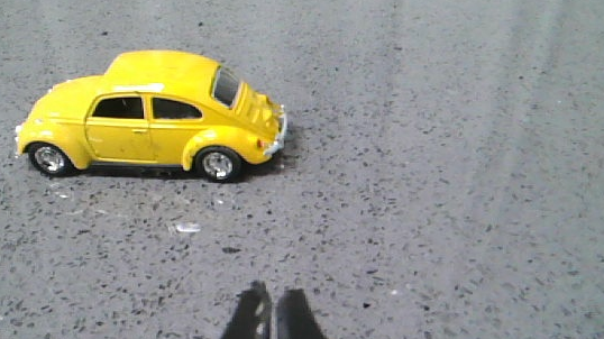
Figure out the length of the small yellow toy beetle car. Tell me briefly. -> Best guess, 10.6 centimetres.
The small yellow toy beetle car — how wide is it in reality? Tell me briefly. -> About 4.9 centimetres across.
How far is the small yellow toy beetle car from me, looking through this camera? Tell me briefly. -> Roughly 21.1 centimetres from the viewpoint.
